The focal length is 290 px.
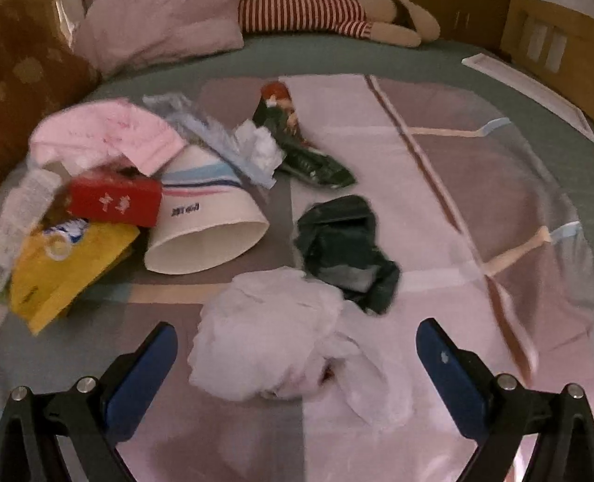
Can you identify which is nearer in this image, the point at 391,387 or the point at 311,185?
the point at 391,387

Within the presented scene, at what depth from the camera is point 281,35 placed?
690mm

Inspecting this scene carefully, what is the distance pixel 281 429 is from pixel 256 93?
1.349 ft

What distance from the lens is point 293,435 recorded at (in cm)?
12.9

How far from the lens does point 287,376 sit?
4.48 inches

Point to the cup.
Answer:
[209,237]

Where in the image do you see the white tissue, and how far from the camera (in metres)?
(264, 340), 0.116 metres

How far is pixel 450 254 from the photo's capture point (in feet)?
0.673

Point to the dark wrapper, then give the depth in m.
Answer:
[343,242], 0.146 m

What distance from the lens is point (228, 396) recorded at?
115 millimetres

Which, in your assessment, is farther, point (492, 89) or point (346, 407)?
point (492, 89)

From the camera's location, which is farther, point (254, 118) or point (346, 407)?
point (254, 118)

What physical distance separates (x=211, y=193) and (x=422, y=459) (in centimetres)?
21.4

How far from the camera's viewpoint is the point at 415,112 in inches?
13.97

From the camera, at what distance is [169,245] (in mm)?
191

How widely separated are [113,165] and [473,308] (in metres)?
0.267

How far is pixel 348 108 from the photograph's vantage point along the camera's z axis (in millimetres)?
352

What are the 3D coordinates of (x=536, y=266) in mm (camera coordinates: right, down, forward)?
(208, 22, 184)

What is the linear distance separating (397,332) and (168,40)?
0.747 metres

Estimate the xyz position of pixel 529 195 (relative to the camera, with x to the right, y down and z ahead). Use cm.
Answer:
(26.9, -5.2, 24.9)
